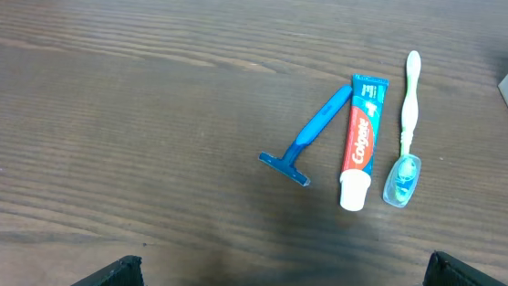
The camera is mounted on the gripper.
Lining up with the toothpaste tube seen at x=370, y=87 — what's the left/right and up/down move for the gripper?
8.6 cm to the right; 1.6 cm up
Along the gripper's axis, how far is the toothpaste tube ahead of the jaws?
~20.7 cm
